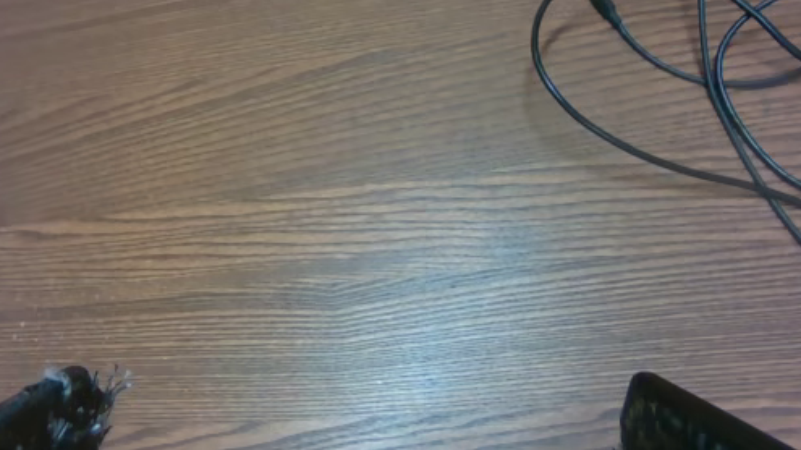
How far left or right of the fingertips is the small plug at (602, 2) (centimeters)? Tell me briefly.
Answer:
Should be 17.9 cm right.
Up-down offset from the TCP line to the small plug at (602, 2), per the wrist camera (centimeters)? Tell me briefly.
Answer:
Just 4.6 cm up.
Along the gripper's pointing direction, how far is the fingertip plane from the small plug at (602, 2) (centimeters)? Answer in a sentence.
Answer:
That'd be 36.5 cm.
